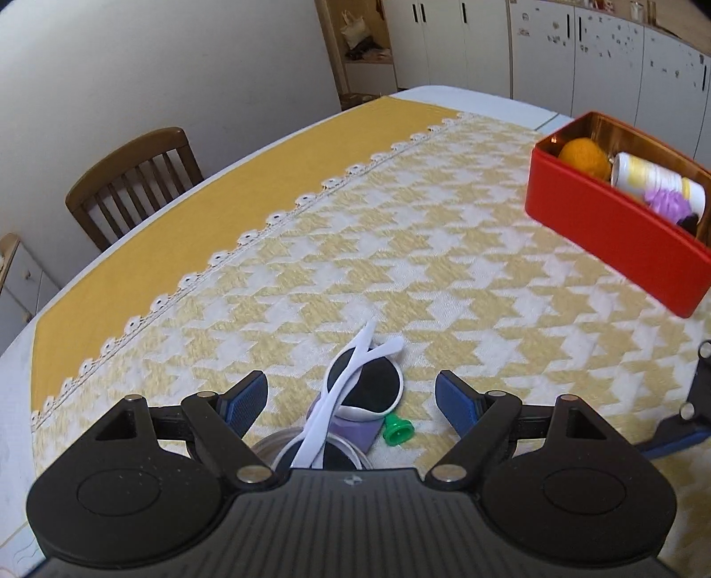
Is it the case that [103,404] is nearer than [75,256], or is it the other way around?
[103,404]

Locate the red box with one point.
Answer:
[613, 231]

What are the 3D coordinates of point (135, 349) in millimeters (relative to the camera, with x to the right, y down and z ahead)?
(-188, 46, 243)

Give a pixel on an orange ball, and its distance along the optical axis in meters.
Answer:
(585,156), 0.217 meters

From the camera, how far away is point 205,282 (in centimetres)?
27.8

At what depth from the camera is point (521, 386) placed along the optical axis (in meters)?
0.169

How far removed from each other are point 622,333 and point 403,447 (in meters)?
0.166

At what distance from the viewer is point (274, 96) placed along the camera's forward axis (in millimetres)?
1029

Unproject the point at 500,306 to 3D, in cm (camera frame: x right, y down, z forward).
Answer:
(9.9, 0.7, 20.7)

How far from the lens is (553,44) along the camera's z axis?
3.894 feet

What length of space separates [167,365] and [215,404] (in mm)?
159

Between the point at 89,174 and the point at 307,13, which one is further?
the point at 307,13

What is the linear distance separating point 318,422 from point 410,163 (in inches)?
11.88

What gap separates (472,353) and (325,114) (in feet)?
4.260

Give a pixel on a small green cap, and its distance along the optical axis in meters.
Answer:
(399,430), 0.162 meters

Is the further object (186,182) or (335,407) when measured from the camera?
(186,182)

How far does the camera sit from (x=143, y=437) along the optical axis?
0.218 feet

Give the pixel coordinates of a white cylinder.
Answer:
[658,187]

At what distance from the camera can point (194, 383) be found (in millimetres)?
212

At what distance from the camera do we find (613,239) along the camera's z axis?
0.191m

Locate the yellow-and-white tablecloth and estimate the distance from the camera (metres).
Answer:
(445,267), 0.237 metres

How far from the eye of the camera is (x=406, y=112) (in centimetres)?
44.7
